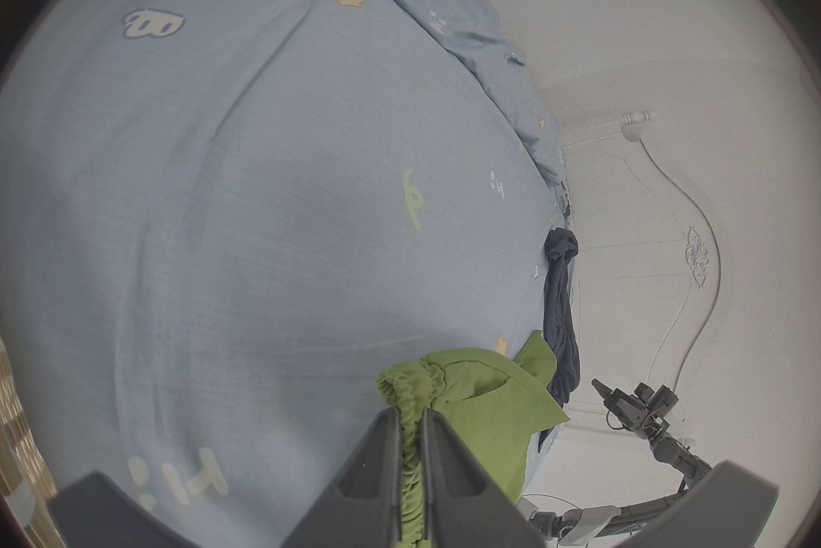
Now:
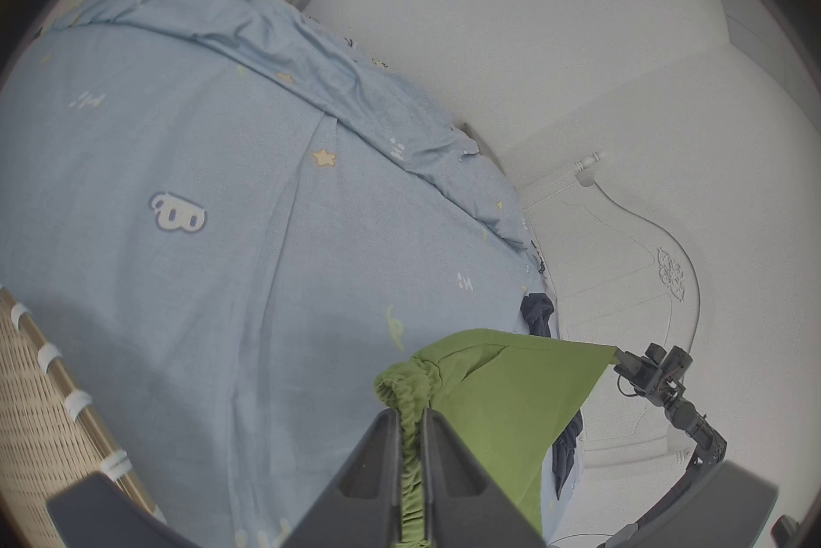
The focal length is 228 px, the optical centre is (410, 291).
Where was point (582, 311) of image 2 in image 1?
[599, 268]
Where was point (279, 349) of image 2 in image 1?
[232, 173]
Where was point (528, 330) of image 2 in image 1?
[547, 268]
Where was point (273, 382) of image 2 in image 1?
[212, 220]
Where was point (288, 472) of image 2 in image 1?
[216, 372]
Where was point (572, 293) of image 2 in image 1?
[592, 246]
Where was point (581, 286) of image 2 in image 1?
[604, 242]
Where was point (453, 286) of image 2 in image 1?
[484, 181]
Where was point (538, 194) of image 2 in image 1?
[577, 136]
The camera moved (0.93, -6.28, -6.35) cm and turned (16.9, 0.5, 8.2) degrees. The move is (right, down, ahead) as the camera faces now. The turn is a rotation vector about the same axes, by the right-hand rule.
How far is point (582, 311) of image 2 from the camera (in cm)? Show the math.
In image 1: (599, 268)
Lens distortion: too large to triangulate
Depth ≈ 83.9 cm
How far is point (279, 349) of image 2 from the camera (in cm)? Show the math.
In image 1: (232, 173)
Lens distortion: too large to triangulate
Depth ≈ 16.0 cm
